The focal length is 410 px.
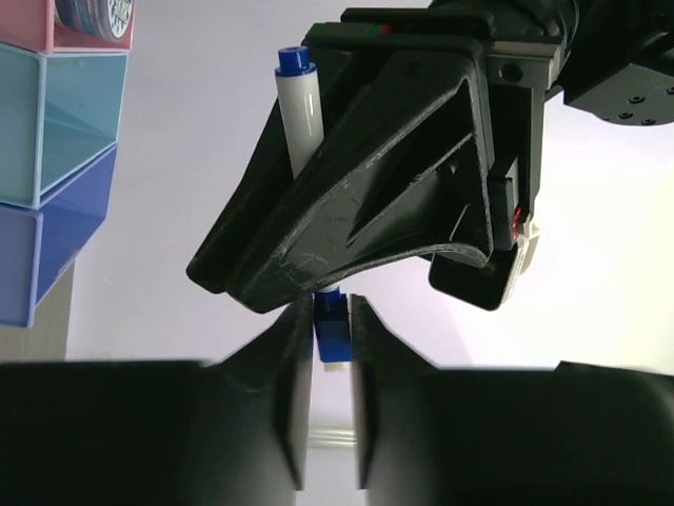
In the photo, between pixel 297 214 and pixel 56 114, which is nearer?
pixel 297 214

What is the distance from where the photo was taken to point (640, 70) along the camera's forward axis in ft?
0.535

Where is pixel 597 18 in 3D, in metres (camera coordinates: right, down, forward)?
(0.114, -0.103, 0.179)

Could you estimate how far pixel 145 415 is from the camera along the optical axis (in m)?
0.036

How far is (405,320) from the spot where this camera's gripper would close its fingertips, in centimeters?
58.3

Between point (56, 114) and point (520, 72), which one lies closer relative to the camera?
point (520, 72)

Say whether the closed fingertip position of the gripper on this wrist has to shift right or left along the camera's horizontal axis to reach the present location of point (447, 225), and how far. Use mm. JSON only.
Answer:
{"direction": "right", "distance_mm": 42}

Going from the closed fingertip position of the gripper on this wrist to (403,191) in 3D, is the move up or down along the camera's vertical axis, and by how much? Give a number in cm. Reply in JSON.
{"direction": "up", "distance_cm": 3.6}

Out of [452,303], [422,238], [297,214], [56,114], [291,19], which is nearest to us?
[297,214]

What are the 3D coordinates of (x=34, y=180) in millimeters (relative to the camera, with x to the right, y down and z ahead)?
(-152, -36, 203)

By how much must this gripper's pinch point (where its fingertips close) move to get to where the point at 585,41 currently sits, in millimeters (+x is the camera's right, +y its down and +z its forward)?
(114, -113, 34)

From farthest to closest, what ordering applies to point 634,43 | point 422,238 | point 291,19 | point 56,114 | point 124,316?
point 124,316 > point 291,19 > point 56,114 > point 634,43 > point 422,238

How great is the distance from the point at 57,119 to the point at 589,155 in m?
0.692

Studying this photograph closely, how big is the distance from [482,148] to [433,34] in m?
0.037

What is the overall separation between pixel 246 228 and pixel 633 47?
0.171 metres

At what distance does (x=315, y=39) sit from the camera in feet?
0.426

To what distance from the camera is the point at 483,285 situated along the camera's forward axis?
0.708ft

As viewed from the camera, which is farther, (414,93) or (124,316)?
(124,316)

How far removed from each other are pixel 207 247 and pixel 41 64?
156 mm

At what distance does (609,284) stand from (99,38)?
2.745 ft

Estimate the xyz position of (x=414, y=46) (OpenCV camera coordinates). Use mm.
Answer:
(21, -56, 111)

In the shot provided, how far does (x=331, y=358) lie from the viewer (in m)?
0.136

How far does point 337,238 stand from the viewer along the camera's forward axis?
11.4cm

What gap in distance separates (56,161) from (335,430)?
25.91 inches

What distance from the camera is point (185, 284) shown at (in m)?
0.625

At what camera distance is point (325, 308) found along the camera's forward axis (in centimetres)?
13.2

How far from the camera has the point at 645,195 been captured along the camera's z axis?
2.240 feet
